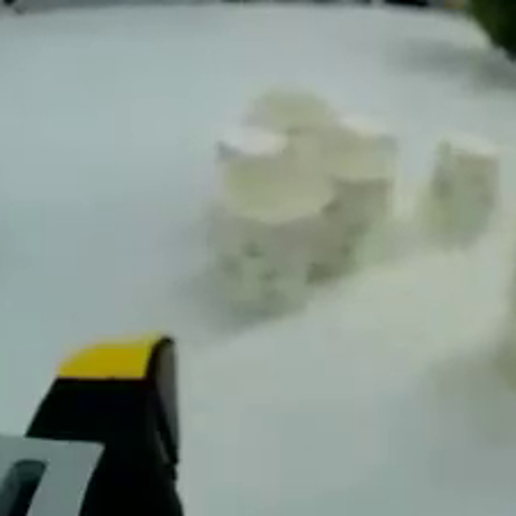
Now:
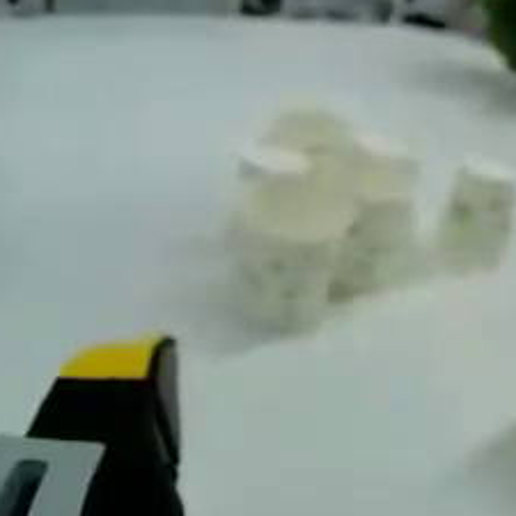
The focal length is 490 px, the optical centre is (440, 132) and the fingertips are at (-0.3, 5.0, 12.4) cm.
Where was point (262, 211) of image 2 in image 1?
[236, 193]
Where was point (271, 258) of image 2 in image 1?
[246, 240]
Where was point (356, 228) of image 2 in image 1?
[333, 207]
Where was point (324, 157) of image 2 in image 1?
[302, 137]
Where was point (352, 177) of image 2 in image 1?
[328, 156]
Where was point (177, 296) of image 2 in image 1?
[164, 286]
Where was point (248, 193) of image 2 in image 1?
[222, 176]
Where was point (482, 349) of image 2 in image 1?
[468, 325]
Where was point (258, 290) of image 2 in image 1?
[235, 273]
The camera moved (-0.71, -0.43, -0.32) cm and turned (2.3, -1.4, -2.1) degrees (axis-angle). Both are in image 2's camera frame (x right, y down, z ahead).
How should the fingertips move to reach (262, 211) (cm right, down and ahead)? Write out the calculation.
Same point in image 1: (236, 193)
Lens distortion: too large to triangulate
Depth by eye ≈ 27.3 cm
Right of the camera ≈ -10.5 cm
Down from the camera ≈ 4.7 cm
Offset = (right, down, depth) - fingertips = (-10.5, 4.7, 27.3) - (-0.3, 5.0, 12.4) = (-10.2, -0.3, 14.9) cm
Between the fingers? no
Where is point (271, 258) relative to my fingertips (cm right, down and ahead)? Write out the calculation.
Same point in image 1: (246, 240)
Lens distortion: too large to triangulate
Depth by eye ≈ 25.8 cm
Right of the camera ≈ -9.5 cm
Down from the camera ≈ 7.1 cm
Offset = (right, down, depth) - fingertips = (-9.5, 7.1, 25.8) - (-0.3, 5.0, 12.4) = (-9.2, 2.1, 13.4) cm
Between the fingers? no
